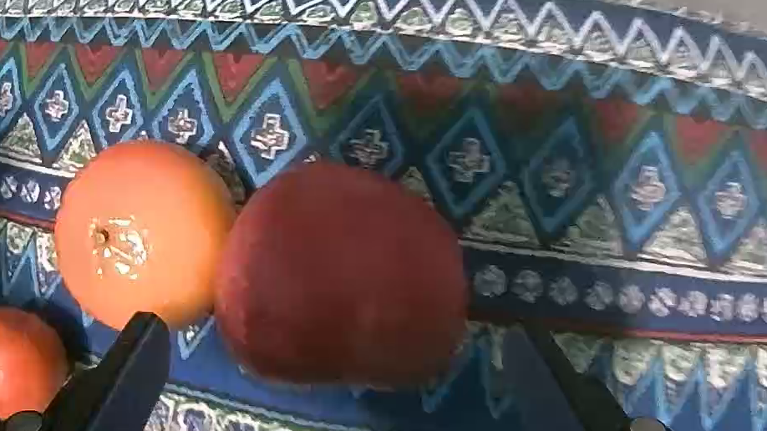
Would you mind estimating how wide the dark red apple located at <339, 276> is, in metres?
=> 0.065 meters
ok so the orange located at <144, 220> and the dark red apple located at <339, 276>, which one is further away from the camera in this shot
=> the orange
